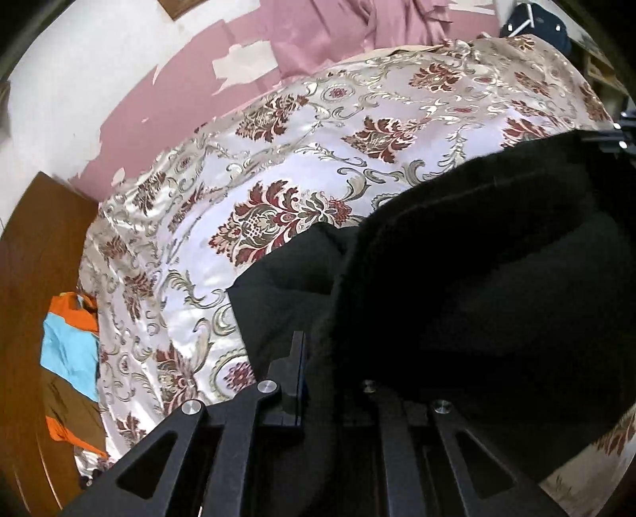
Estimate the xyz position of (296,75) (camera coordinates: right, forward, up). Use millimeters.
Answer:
(-63, 649, 716)

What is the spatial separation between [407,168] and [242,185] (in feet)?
0.864

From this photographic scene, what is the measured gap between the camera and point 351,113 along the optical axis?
0.454 metres

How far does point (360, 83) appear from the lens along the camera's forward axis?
461 mm

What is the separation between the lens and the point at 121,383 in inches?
16.04

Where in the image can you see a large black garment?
(477,259)

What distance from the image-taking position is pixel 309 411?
74 mm

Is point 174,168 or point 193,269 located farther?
point 174,168

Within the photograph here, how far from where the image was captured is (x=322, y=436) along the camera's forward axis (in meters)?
0.065

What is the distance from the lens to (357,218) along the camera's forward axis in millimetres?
305

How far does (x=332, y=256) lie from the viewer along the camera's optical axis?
9.99 inches

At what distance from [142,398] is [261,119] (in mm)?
703

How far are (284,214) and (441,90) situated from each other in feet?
1.667

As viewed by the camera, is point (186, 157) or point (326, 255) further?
point (186, 157)

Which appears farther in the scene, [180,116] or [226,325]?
[180,116]

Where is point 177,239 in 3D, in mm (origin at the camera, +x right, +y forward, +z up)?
(-259, 408, 72)

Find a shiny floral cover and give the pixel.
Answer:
(278,159)

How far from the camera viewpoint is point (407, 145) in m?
0.352

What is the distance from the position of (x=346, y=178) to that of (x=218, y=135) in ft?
1.428
